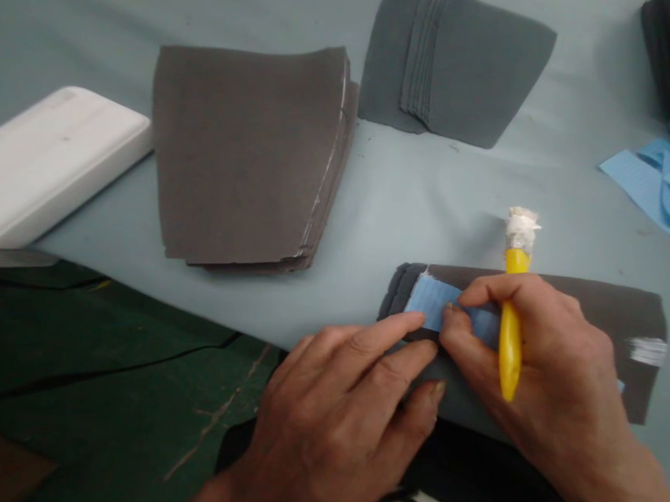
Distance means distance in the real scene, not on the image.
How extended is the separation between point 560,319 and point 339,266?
14.4 cm

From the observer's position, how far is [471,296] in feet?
0.450

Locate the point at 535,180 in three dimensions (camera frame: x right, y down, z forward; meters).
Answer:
(0.188, -0.089, 0.199)

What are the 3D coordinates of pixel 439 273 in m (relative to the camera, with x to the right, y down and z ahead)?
(0.082, 0.023, 0.183)

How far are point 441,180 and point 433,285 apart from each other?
0.401 feet

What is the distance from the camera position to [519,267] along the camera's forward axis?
0.471 ft

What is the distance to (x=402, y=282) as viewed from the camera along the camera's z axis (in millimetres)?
188

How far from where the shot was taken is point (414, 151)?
8.26 inches

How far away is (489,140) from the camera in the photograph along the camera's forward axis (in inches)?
8.18

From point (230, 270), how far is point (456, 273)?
162 mm

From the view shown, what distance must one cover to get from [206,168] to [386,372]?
198 millimetres

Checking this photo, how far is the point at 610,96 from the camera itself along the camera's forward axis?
0.693ft

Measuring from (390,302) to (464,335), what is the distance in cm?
6.1

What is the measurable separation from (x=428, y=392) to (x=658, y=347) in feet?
0.654

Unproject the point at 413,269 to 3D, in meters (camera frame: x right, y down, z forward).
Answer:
(0.062, 0.019, 0.187)

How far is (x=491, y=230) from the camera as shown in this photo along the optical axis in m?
0.196

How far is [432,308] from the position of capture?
0.578 ft

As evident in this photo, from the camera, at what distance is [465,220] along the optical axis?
0.651ft
